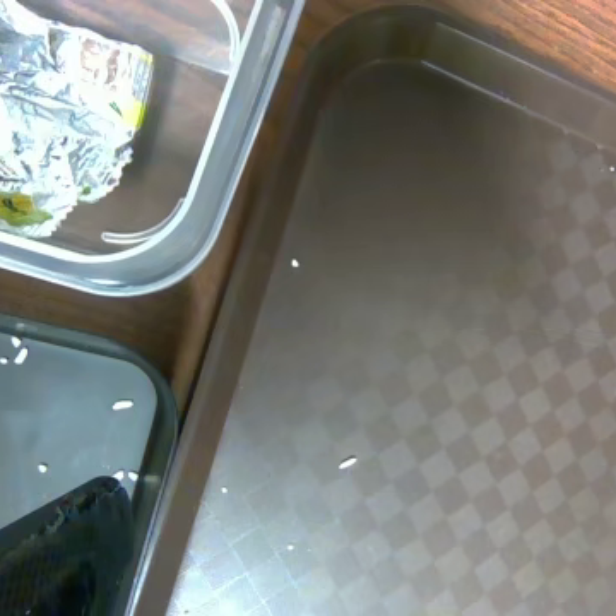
fingers to the brown tray at x=553, y=310 forward along the tool axis:
14.2 centimeters
the brown tray at x=553, y=310 side-to-side offset from the gripper axis:
right by 7.3 centimeters
